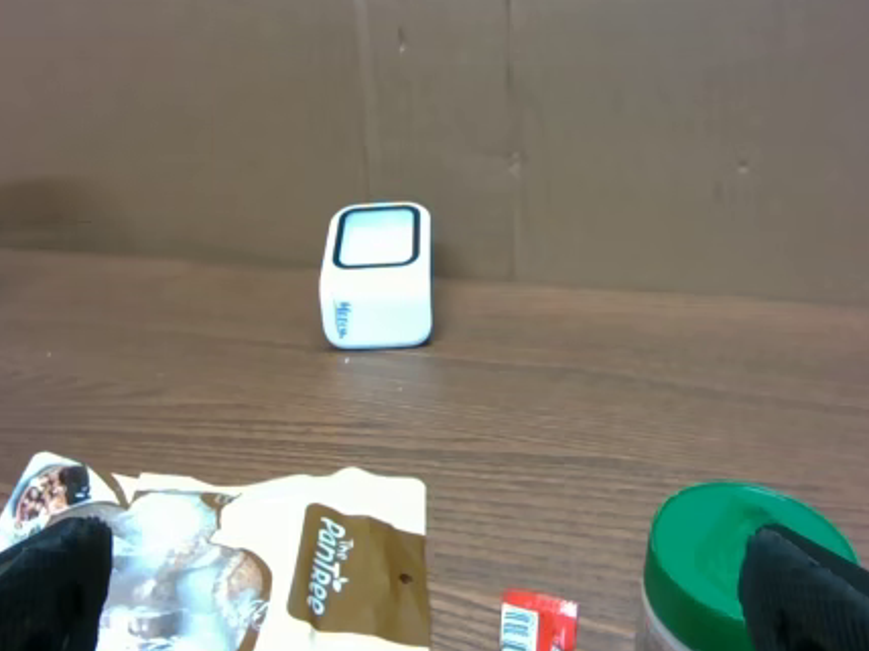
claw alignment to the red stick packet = Right 49mm, down 173mm
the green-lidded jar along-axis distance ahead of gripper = 65mm
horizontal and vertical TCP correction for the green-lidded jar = Right 80mm, down 86mm
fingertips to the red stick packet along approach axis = 138mm
